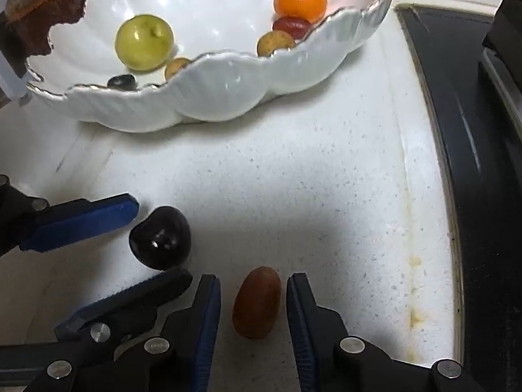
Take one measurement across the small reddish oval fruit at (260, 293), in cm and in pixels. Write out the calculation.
Real size ≈ 2.9 cm
Opposite edges: (246, 337), (269, 267)
Apparent size = sqrt((269 - 246)^2 + (337 - 267)^2) = 74 px
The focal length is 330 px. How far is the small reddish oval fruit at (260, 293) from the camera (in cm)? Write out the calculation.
Distance from the camera = focal length * real size / apparent size = 330 * 2.9 / 74 = 12.9 cm
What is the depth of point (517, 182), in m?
0.13
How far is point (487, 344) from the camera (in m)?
0.09
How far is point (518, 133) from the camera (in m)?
0.14
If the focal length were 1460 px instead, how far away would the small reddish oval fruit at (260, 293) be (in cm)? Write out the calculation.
Distance from the camera = focal length * real size / apparent size = 1460 * 2.9 / 74 = 57.2 cm
